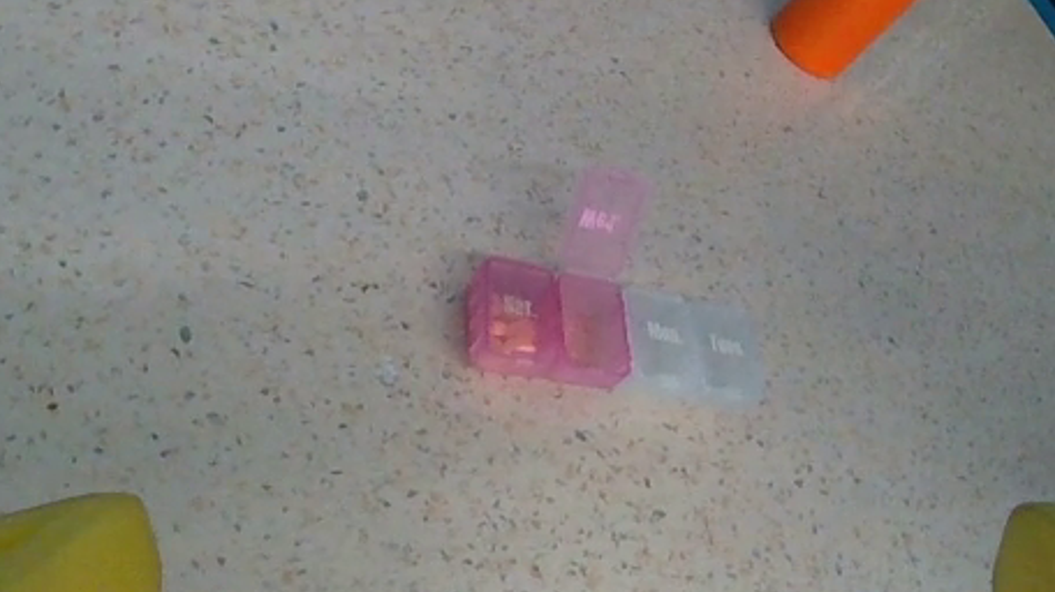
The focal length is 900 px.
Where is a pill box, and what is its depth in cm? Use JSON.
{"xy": [614, 329], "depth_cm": 32.6}
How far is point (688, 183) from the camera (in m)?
0.426
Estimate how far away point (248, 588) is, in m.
0.242
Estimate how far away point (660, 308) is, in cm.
34.1
